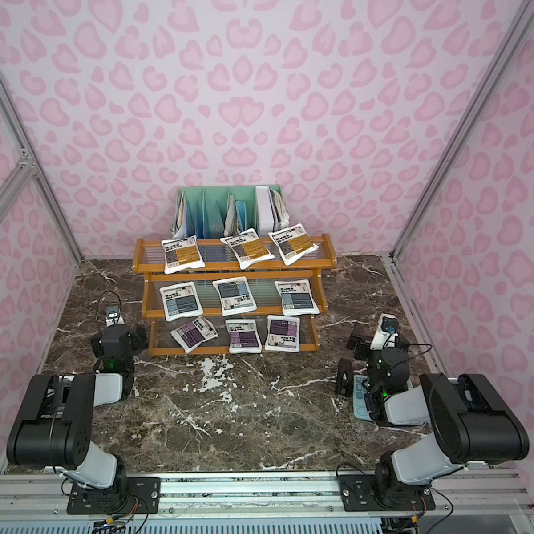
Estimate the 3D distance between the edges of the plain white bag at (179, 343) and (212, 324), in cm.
11.4
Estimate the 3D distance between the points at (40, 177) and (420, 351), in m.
1.238
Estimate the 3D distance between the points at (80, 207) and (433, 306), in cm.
120.4
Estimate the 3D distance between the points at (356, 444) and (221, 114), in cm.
92.4
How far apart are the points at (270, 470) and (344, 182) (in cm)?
85.3
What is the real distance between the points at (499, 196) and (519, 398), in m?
0.485
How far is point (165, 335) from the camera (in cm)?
102.6
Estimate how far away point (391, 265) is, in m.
1.234
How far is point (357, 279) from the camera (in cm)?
116.8
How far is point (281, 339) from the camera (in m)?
0.974
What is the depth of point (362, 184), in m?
1.060
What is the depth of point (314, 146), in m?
0.968
